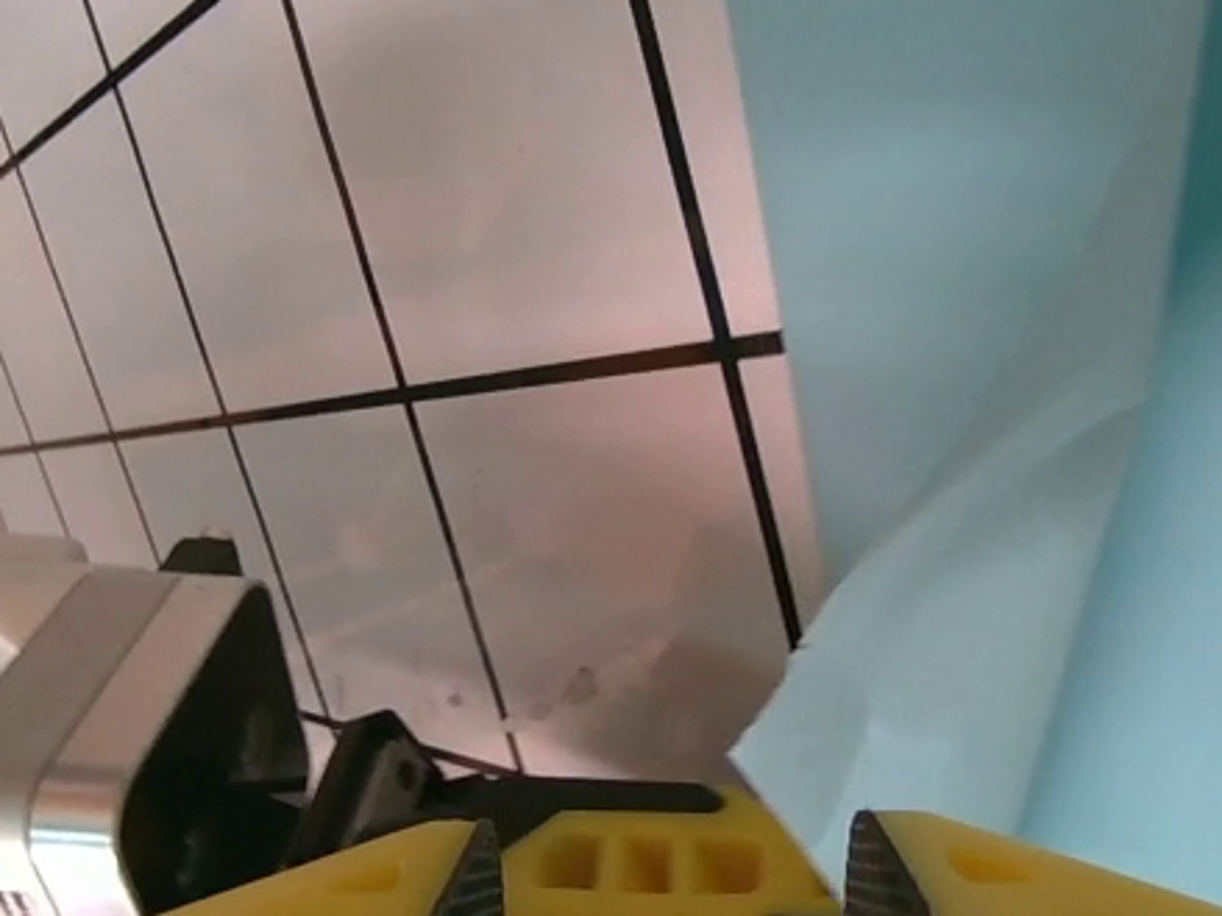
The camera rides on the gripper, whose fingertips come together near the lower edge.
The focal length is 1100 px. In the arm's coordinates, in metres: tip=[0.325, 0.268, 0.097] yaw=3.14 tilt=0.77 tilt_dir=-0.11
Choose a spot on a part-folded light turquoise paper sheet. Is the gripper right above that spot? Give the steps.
Part-folded light turquoise paper sheet: at (1187, 619)
Spot straight below the gripper: (1095, 541)
Offset right in the picture ≈ 0.012 m
Offset up in the picture ≈ -0.008 m
Picture right, in the arm's axes = (cos(yaw), sin(yaw)) = (cos(3.14), sin(3.14)) = (-1.000, 0.002)
Picture up, in the arm's axes = (-sin(yaw), cos(yaw)) = (-0.002, -1.000)
Move = offset right * picture right + offset up * picture up = 0.012 * (-1.000, 0.002) + (-0.008) * (-0.002, -1.000) = (-0.012, 0.008) m
New position = tip + move = (0.325, 0.268) + (-0.012, 0.008) = (0.313, 0.276) m
Distance to move = sqrt((-0.012)^2 + 0.008^2) = 0.014 m
Lined up (within 0.02 m)? 0.014 < 0.02, so yes
